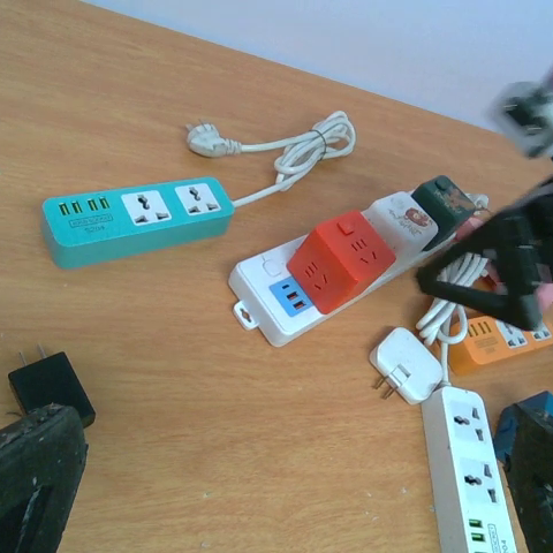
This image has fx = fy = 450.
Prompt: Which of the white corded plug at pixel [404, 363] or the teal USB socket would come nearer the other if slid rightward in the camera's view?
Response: the teal USB socket

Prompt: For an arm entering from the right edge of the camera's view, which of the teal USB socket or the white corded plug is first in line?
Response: the white corded plug

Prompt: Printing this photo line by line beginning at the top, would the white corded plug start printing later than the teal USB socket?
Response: yes

